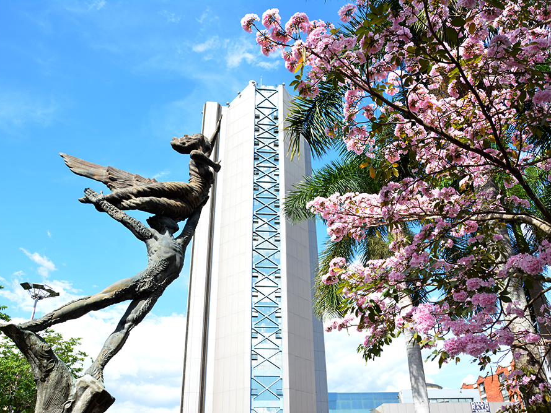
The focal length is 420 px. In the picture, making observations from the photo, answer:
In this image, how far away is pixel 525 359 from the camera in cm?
587

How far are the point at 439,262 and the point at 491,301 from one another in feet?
2.43

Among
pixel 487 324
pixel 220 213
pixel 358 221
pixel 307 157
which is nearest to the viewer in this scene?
pixel 487 324

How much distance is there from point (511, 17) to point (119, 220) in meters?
5.29

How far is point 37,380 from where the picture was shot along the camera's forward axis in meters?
4.47

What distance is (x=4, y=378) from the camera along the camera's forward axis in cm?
1583

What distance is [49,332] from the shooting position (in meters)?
21.3

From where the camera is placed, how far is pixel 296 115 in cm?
910

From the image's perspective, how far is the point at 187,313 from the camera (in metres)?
33.5

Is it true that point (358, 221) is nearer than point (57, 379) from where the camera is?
No

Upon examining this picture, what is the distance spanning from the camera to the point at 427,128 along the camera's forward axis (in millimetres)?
3731

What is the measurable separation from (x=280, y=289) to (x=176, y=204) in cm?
2844

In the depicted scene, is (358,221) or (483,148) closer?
(483,148)

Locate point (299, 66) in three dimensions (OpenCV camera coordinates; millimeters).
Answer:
(223, -1293, 3849)

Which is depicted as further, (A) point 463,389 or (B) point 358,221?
(A) point 463,389

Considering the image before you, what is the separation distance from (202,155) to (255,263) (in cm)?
2812

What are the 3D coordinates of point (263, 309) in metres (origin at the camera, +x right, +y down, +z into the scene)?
(-0.92, 8.06, 32.74)

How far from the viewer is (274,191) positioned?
37.5 metres

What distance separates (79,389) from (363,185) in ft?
30.0

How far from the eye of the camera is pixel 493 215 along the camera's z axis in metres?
4.91

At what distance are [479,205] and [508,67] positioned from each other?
1.73m

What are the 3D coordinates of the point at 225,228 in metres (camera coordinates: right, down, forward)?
(-4.41, 1.90, 36.75)

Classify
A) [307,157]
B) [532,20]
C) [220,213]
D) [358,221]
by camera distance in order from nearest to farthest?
[532,20] → [358,221] → [220,213] → [307,157]
